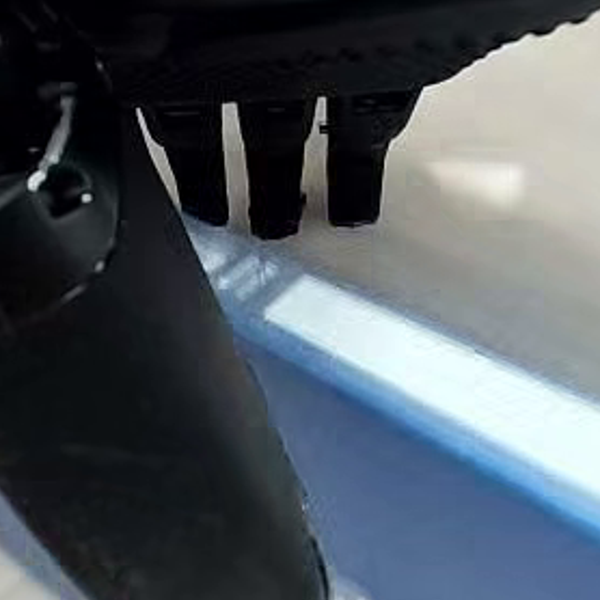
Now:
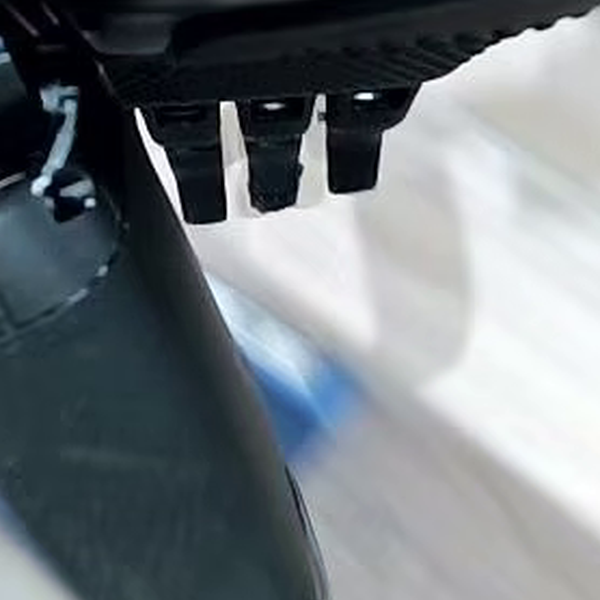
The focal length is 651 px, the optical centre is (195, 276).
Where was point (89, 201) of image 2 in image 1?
moved
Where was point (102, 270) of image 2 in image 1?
moved
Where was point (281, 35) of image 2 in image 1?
on the gripper
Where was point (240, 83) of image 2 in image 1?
on the gripper
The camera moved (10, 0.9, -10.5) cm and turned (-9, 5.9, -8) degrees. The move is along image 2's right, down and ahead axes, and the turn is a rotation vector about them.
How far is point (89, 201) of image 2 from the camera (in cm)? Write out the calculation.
In image 1: it moved, so can't triangulate
Depth ≈ 6.2 cm
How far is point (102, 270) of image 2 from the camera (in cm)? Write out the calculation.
In image 1: it moved, so can't triangulate
Depth ≈ 6.4 cm
